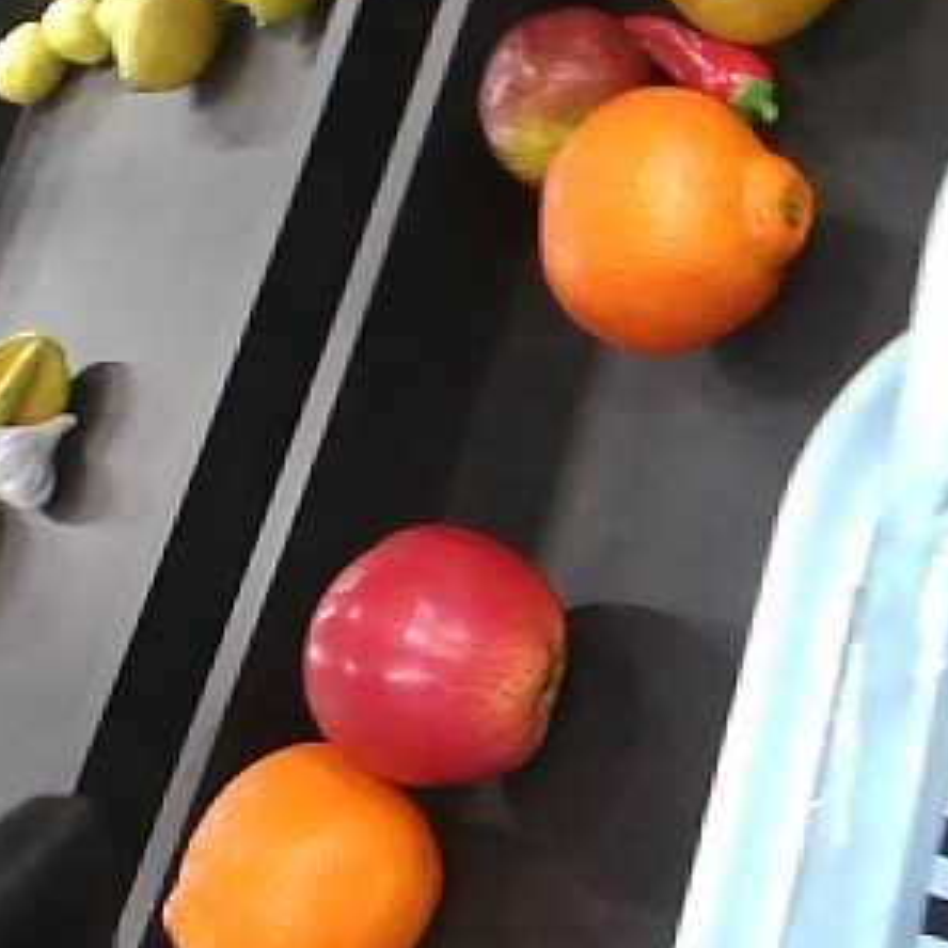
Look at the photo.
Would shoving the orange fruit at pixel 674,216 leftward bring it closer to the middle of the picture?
Yes

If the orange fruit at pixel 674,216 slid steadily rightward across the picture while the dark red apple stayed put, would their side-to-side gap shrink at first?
No

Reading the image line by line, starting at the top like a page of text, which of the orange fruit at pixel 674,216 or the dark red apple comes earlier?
The orange fruit

